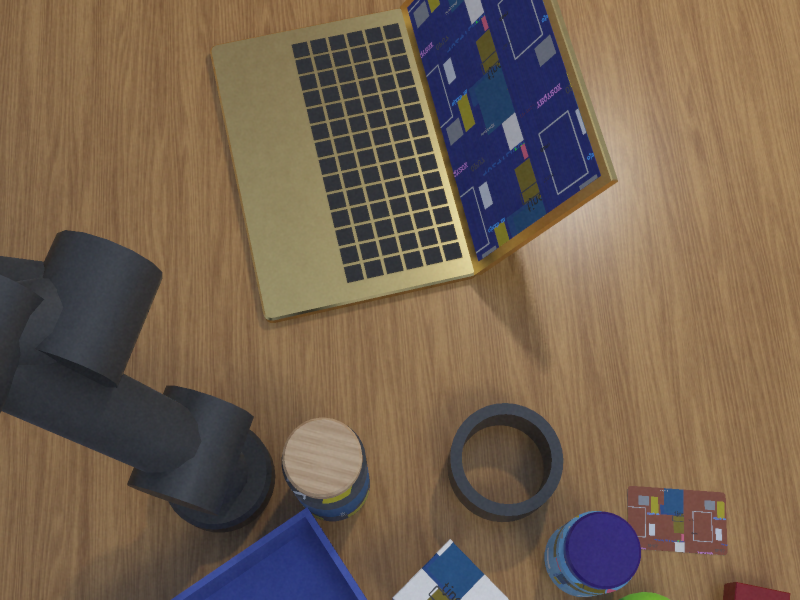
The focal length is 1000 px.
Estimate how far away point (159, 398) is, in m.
0.69
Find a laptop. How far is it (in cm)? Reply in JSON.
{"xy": [405, 147], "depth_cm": 97.2}
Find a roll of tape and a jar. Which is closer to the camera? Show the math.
Roll of tape: at (528, 427), depth ≈ 87.0 cm
Jar: at (593, 554), depth ≈ 76.0 cm
Compare the depths: 76.0 < 87.0
Closer: jar
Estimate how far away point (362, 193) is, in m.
0.96
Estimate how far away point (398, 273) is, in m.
0.93
